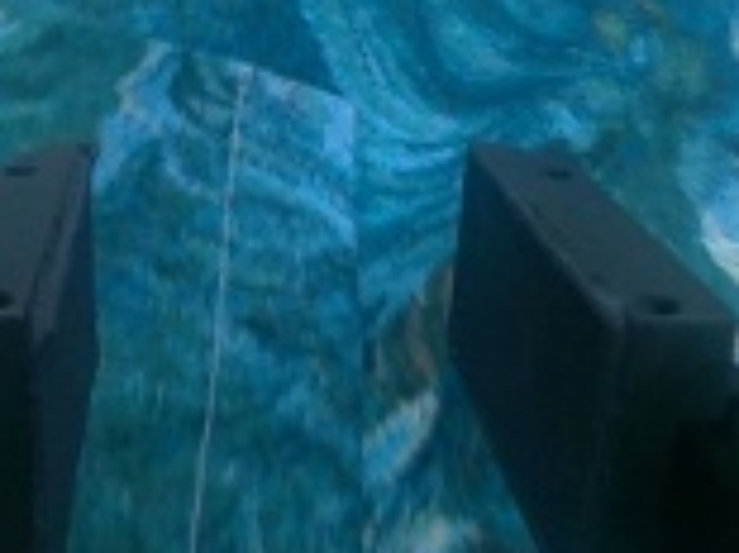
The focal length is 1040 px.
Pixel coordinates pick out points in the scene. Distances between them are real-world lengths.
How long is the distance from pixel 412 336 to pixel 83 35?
0.207 feet

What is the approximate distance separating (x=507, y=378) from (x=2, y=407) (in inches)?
1.81

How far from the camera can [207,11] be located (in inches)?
5.99

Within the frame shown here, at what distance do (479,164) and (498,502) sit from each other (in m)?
0.049

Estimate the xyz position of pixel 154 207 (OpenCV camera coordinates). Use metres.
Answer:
(-0.029, -0.009, 0.136)

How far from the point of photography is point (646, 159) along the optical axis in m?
0.164

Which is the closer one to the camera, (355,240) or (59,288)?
(59,288)

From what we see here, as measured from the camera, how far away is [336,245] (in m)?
0.141

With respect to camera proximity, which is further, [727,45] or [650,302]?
[727,45]

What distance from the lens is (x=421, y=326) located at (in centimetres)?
14.3

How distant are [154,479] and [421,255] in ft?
0.170

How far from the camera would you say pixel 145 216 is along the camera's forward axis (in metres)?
0.135

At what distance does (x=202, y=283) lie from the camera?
13.3 centimetres

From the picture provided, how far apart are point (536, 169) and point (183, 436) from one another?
5.1 centimetres

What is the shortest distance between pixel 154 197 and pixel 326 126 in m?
0.028

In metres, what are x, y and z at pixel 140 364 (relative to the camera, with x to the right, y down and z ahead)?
(-0.027, 0.010, 0.121)

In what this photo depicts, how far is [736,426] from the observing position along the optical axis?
0.250ft

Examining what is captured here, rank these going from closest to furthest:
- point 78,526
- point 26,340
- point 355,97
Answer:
point 26,340, point 78,526, point 355,97

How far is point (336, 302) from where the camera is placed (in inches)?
5.39

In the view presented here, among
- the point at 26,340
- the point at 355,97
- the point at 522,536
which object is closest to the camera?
the point at 26,340

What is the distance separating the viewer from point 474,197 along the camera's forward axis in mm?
106

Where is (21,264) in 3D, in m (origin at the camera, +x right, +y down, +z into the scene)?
(-0.028, -0.001, 0.079)

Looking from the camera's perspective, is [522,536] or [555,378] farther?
[522,536]
